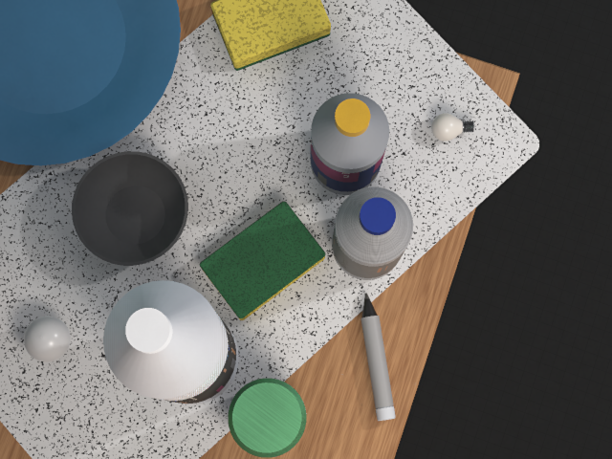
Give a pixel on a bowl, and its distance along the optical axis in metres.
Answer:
(129, 208), 1.078 metres

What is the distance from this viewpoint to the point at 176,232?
105.2 centimetres

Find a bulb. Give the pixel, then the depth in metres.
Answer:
(449, 126), 1.070 metres

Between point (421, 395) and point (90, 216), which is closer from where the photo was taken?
point (90, 216)

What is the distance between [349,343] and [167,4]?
0.379m

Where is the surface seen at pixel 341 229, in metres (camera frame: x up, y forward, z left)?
(0.000, 0.961, -0.031)

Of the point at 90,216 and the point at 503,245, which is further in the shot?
the point at 503,245

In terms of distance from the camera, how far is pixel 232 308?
41.00 inches

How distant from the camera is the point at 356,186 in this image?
1054mm

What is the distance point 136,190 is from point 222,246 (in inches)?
4.15

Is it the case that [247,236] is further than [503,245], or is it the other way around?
[503,245]

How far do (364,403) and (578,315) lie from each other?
2.975 feet

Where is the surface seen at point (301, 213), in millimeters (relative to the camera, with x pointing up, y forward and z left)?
(15, 1082, 4)

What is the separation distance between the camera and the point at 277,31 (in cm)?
108.5

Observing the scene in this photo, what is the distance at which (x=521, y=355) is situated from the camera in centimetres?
185.2

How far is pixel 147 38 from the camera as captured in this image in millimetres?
1101

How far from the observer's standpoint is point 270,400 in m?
0.930

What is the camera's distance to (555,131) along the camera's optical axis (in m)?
1.919

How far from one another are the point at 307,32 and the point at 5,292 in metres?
0.386
